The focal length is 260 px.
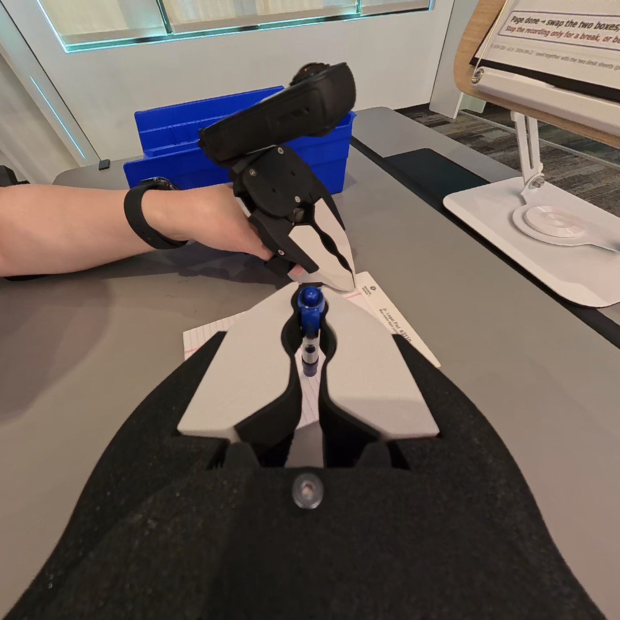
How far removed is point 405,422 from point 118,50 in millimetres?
2949

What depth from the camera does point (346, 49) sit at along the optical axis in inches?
90.68

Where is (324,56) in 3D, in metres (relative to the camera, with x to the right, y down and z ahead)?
(0.123, -2.217, 2.280)

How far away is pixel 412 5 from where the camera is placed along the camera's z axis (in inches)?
90.89

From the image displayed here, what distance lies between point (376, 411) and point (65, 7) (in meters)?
3.012

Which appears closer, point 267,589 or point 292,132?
point 267,589

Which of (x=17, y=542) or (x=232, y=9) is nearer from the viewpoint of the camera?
(x=17, y=542)

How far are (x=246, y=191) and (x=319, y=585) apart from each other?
21.6cm

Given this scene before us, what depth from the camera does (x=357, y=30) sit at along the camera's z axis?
7.353ft

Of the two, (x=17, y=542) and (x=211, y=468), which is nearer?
(x=211, y=468)

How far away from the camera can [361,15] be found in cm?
222.0

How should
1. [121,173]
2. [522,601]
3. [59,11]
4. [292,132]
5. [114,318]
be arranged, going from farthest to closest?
[59,11], [121,173], [114,318], [292,132], [522,601]

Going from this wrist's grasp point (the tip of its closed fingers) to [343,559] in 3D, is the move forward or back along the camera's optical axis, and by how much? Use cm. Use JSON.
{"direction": "back", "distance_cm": 10.2}

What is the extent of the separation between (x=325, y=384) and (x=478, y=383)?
0.190 metres

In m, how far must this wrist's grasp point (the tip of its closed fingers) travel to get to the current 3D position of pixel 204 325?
0.161

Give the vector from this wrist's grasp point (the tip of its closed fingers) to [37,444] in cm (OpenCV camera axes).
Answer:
(-20.8, 11.3, 5.7)

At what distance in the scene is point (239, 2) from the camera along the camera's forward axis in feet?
6.370

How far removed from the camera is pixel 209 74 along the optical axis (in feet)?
6.937

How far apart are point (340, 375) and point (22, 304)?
0.405 meters

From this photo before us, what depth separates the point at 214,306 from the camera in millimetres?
276

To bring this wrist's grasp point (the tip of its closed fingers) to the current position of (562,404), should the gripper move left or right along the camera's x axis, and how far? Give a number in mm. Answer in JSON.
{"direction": "right", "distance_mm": 189}

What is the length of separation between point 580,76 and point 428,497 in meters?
0.321

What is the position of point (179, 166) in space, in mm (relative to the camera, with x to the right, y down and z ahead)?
(-149, -163, 296)

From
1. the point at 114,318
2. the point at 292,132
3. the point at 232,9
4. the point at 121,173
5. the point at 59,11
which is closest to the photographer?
the point at 292,132

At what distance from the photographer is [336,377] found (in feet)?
0.252

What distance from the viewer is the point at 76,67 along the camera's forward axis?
72.35 inches

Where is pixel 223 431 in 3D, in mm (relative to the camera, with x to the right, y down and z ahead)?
(-21, 29, 62)
